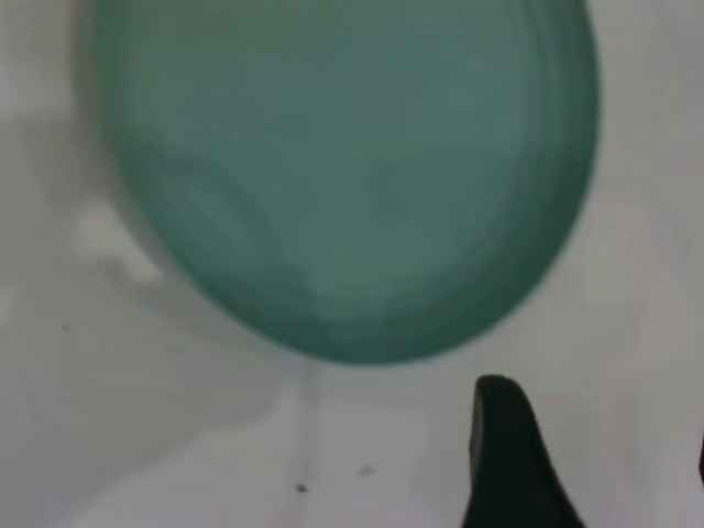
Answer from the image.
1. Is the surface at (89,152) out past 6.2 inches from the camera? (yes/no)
yes
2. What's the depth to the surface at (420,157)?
The surface at (420,157) sits about 10.8 inches away.
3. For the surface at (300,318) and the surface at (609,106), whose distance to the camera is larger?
It's the surface at (609,106).
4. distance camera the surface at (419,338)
That's 11.0 inches.
